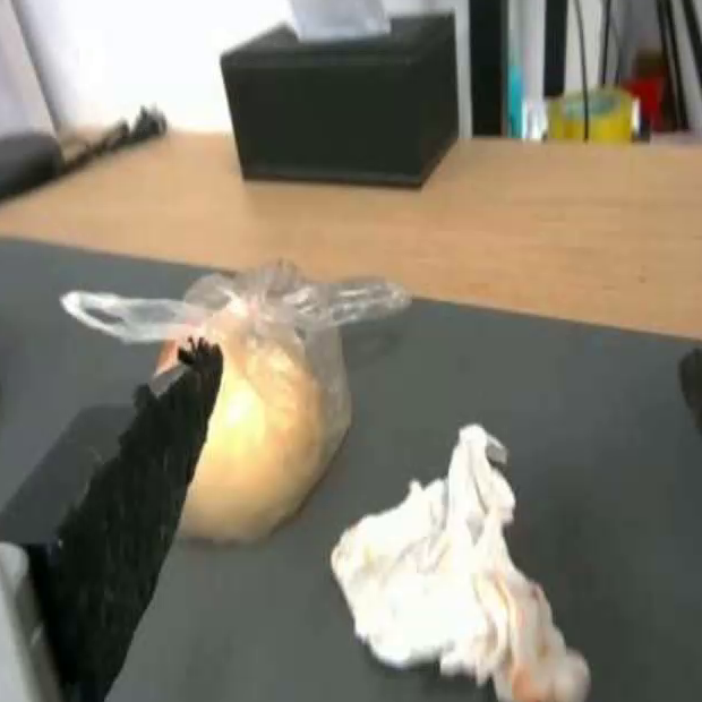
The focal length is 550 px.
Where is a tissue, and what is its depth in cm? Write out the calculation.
Position in the image: (453, 573)
Opposite edges: (356, 633), (521, 569)
Apparent size = sqrt((521 - 356)**2 + (633 - 569)**2) = 177 px
Actual size ~ 6.3 cm
Depth = focal length * actual size / apparent size = 550 * 6.3 / 177 = 19.6 cm
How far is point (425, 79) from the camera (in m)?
0.484
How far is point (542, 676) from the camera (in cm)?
17.2
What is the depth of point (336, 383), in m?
0.285
